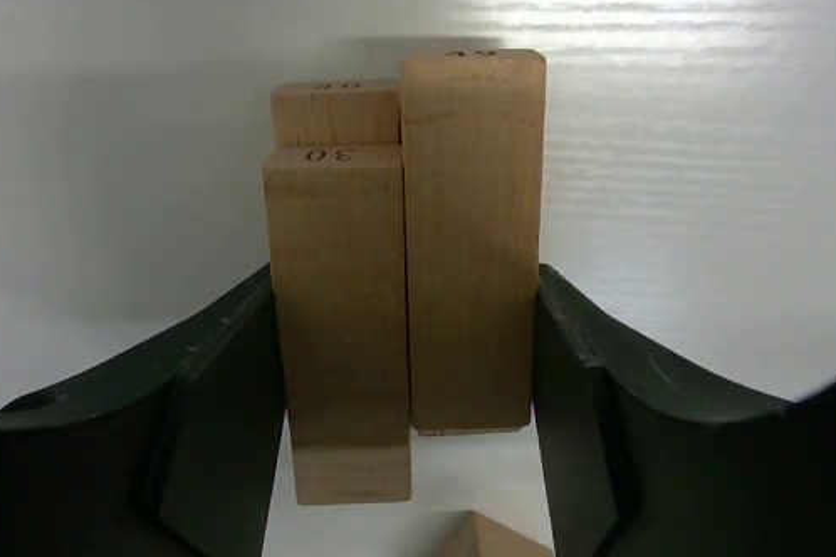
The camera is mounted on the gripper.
* **the block at (470, 103) width estimate:** 2.4 cm
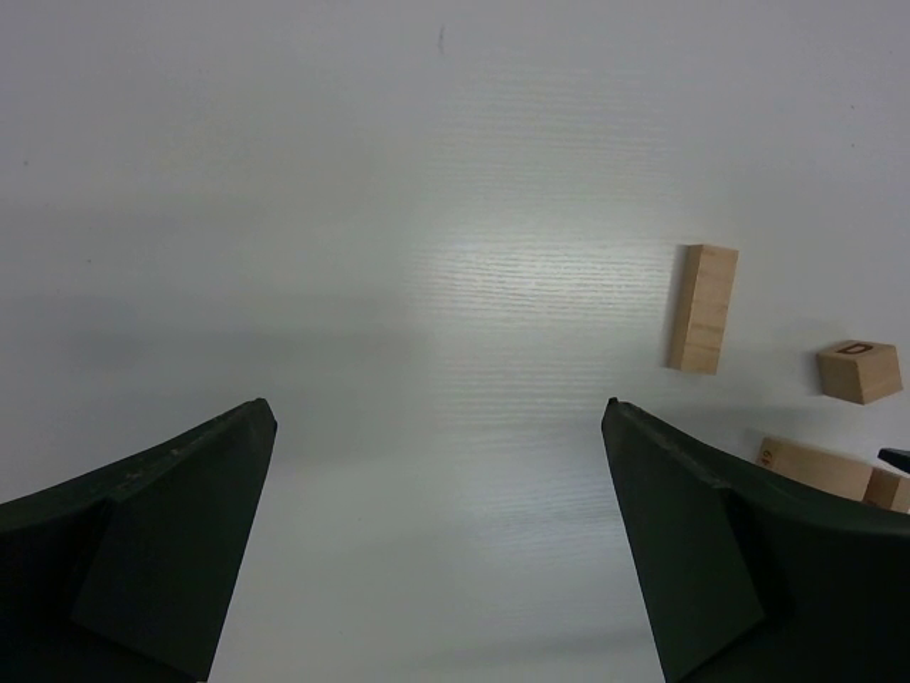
* **the narrow block at (708, 273) width estimate:** 3.0 cm
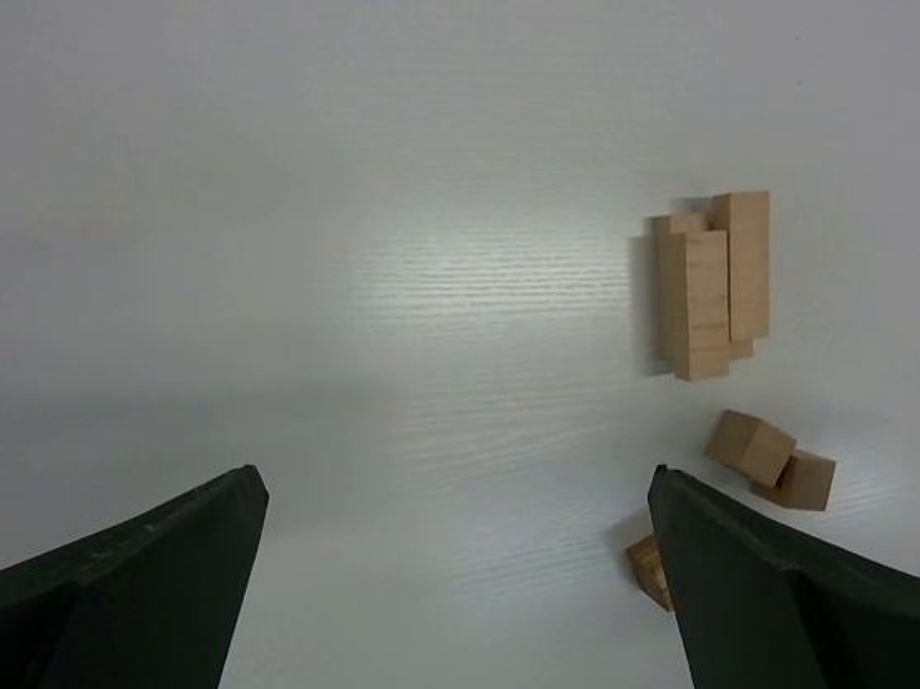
* **the short cube-like block at (748, 444) width estimate:** 4.1 cm
